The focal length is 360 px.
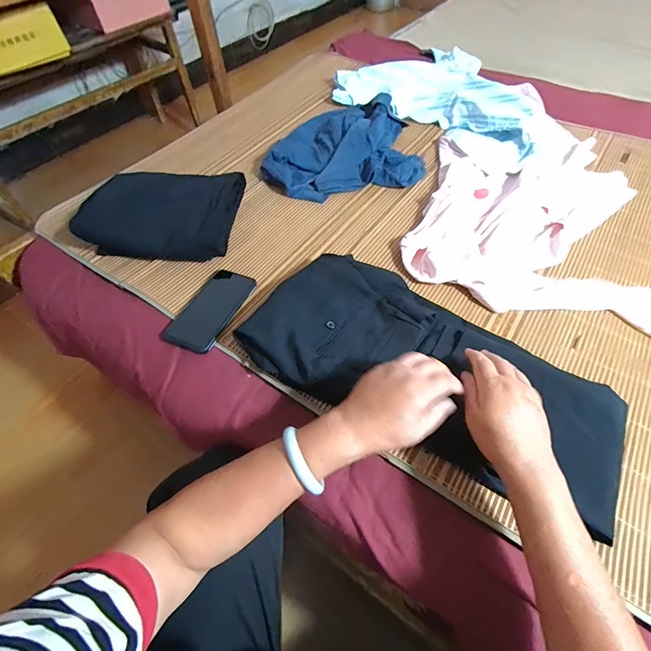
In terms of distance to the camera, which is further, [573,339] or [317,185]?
[317,185]

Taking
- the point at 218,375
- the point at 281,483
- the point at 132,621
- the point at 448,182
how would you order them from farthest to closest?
1. the point at 448,182
2. the point at 218,375
3. the point at 281,483
4. the point at 132,621

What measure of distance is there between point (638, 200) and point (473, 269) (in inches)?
17.30

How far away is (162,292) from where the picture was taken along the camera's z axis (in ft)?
2.008

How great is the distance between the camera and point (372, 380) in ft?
1.331

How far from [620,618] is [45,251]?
92.9 cm

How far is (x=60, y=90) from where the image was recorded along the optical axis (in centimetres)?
141.6

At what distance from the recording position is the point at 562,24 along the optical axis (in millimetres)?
1339

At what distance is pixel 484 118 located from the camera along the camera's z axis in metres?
0.864

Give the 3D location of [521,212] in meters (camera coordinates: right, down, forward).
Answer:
(0.380, -0.219, 0.706)

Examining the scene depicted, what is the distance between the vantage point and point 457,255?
637 mm

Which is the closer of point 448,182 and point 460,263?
point 460,263

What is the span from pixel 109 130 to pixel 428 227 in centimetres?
160.7

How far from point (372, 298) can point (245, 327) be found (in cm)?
20.2

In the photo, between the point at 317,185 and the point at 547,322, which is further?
the point at 317,185

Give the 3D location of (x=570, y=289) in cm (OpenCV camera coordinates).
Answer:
(40.7, -5.9, 60.4)

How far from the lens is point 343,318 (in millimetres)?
554

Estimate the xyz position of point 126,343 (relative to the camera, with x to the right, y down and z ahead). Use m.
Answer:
(-0.310, 0.028, 0.568)

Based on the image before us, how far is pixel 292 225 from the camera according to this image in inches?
27.86

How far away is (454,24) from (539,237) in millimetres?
1138

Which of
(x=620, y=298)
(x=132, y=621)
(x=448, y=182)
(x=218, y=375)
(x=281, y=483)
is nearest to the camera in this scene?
(x=132, y=621)

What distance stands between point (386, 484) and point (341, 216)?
49.8 cm

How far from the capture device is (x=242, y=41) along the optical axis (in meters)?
1.914
